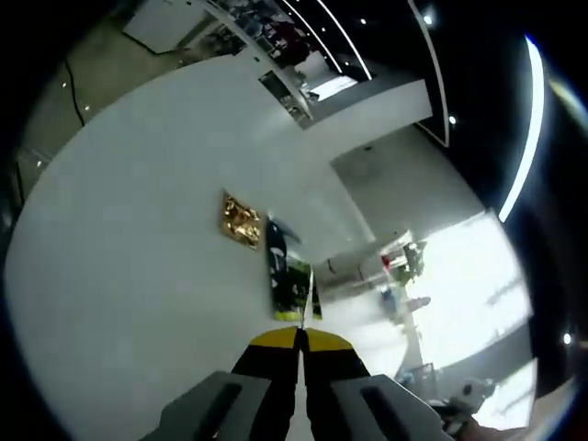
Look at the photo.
Q1. Pixel (205, 91) to the green packet @ (293, 276), how far?
A. 0.3 feet
B. 0.8 feet
C. 1.3 feet
D. 0.5 feet
A1. C

Q2. Pixel (346, 248) to pixel (266, 81), how far?
A. 16.7 feet
B. 10.1 feet
C. 27.6 feet
A2. B

Q3. Pixel (322, 150) to pixel (449, 209), how far?
A. 6.9 feet
B. 3.9 feet
A3. A

Q4. Pixel (236, 352) to pixel (458, 212), how far?
A. 14.5 feet
B. 20.9 feet
C. 10.0 feet
A4. C

Q5. depth of pixel (458, 212)
A. 6.9 feet
B. 11.1 feet
C. 2.7 feet
D. 4.3 feet
A5. A

Q6. So how far away from us is pixel (322, 150) in this picture?
A. 8.8 feet
B. 4.3 feet
C. 2.1 feet
A6. A

Q7. Compute the depth of the green packet @ (293, 276) in camera coordinates.
A. 0.3 feet
B. 0.2 feet
C. 0.9 feet
D. 0.5 feet
A7. C

